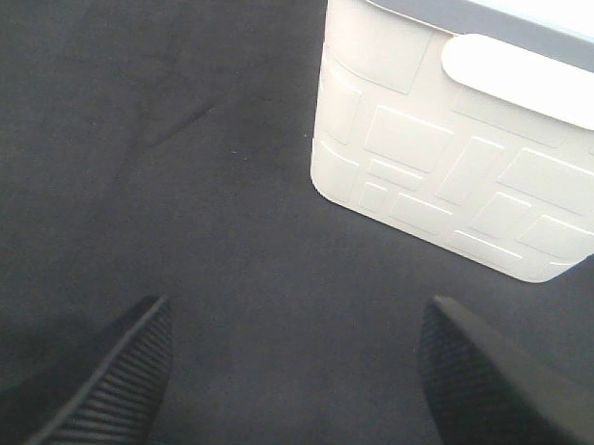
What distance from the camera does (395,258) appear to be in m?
0.383

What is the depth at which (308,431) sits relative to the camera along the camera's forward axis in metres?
0.312

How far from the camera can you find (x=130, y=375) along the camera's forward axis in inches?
3.75

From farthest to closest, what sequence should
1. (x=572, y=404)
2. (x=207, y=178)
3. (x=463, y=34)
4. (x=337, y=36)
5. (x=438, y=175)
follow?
(x=207, y=178), (x=438, y=175), (x=337, y=36), (x=463, y=34), (x=572, y=404)

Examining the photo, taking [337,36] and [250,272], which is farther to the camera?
[250,272]

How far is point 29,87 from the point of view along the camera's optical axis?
0.437m

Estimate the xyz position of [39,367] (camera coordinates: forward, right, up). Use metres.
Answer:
(0.315, -0.165, -0.092)

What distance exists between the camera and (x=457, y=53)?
0.767ft

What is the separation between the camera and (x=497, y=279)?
38.2 centimetres

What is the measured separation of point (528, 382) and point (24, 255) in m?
0.360

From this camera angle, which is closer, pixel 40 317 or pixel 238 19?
pixel 40 317

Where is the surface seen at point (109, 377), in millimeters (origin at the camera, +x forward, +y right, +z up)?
(87, -33, -27)

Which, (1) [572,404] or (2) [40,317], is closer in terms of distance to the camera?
(1) [572,404]

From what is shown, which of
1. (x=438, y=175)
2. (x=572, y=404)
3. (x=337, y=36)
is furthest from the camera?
(x=438, y=175)

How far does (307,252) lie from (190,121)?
0.546 feet

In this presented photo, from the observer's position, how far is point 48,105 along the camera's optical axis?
42.8 centimetres

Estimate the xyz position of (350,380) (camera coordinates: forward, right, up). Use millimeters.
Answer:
(330, 36, -107)

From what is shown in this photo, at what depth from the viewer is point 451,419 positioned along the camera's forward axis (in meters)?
0.099

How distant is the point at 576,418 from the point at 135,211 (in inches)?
13.96

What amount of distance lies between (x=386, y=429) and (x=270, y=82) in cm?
32.4

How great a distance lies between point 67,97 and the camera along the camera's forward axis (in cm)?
43.5

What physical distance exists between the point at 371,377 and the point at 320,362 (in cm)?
3.6

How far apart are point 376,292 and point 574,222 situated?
5.48 inches
